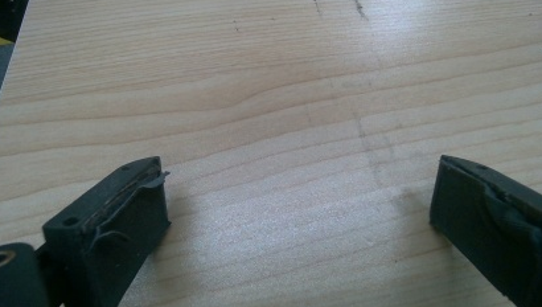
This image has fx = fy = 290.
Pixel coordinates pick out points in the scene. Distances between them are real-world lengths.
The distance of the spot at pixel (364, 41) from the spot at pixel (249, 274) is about 11.4 cm.
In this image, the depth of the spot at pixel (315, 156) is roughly 11.0 cm.
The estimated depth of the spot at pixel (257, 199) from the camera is 10.2 cm.
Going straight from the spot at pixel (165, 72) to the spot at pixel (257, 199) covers 7.2 cm.
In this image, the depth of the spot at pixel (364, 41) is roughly 13.6 cm.
